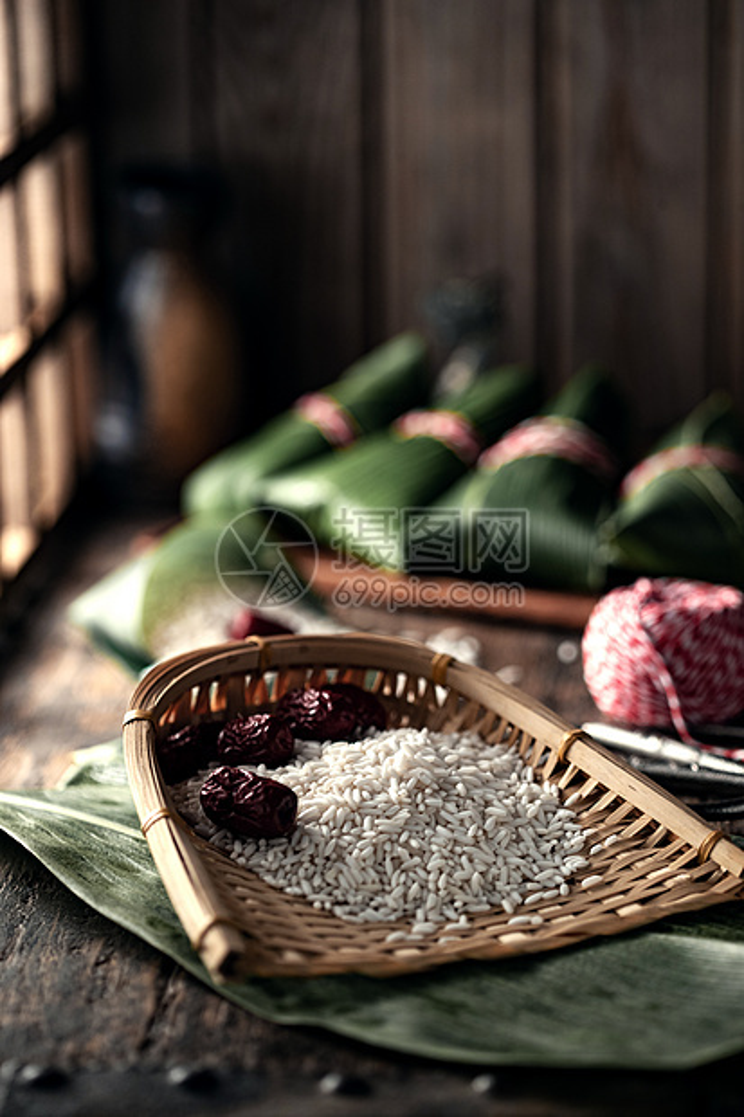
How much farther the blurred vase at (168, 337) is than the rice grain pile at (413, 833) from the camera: 17.3 inches.
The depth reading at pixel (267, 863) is 27.0 inches.
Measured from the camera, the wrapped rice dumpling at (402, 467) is 39.2 inches away.
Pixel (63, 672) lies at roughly 36.1 inches from the camera.
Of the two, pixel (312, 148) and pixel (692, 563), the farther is pixel (312, 148).
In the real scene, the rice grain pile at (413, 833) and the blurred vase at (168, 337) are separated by 19.8 inches, point to point.
